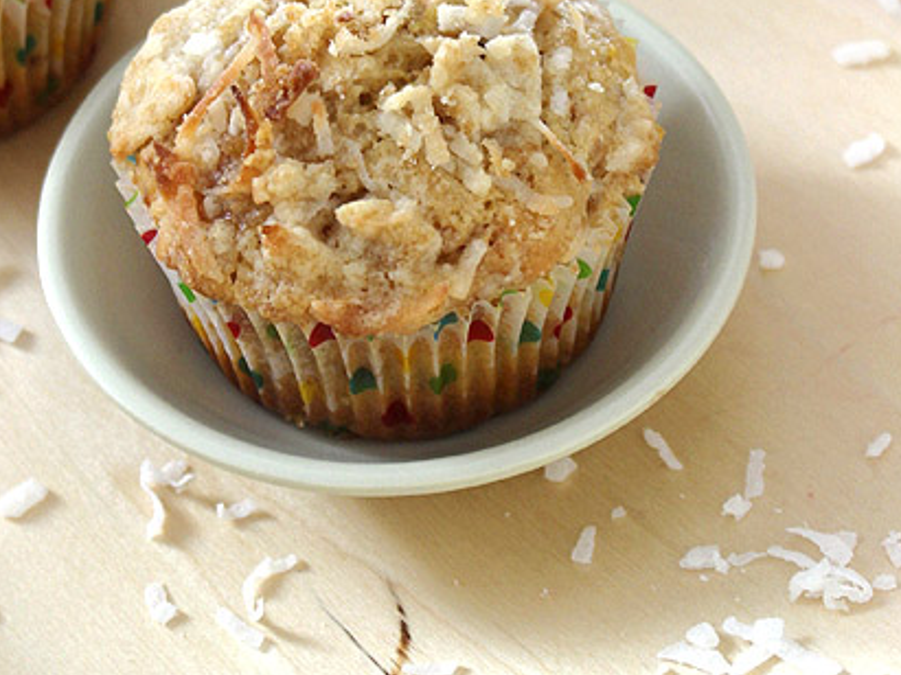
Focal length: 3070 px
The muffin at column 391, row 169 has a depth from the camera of 0.384m.
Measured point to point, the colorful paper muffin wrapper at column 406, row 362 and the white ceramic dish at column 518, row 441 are 0.017m apart.
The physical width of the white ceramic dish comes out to 0.090m.
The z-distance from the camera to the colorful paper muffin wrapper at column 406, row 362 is 0.390m.
